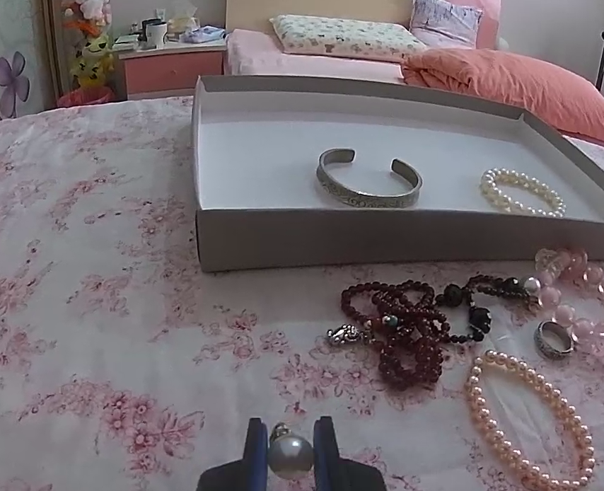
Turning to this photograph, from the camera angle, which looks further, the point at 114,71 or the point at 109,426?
the point at 114,71

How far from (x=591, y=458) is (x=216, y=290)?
7.07 inches

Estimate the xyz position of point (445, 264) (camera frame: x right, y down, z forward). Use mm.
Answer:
(76, 9, 222)

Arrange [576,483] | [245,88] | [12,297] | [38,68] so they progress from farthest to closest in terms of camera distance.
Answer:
[38,68] → [245,88] → [12,297] → [576,483]

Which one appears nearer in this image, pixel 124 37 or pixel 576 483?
pixel 576 483

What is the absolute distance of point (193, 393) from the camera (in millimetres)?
147

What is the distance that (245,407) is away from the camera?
5.69 inches

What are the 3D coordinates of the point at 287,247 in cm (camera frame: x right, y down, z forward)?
(-0.6, 0.1, 19.5)

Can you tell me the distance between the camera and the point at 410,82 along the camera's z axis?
1502 mm

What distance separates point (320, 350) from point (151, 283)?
0.270ft

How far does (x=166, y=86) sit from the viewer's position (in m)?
1.783

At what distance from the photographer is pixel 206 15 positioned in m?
1.905

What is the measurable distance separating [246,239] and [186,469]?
0.099 m

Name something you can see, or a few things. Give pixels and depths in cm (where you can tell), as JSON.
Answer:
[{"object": "grey pearl pendant", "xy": [291, 457], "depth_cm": 11.1}, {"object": "tray", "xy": [420, 240], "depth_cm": 20.6}, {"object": "metal ring", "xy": [554, 349]}, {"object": "dark red bead strand", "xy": [399, 332]}]

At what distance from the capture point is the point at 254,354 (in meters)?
0.164

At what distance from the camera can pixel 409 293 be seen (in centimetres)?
20.0

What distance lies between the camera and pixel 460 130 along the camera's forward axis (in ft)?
1.257

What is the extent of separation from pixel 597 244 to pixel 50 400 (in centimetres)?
30.9
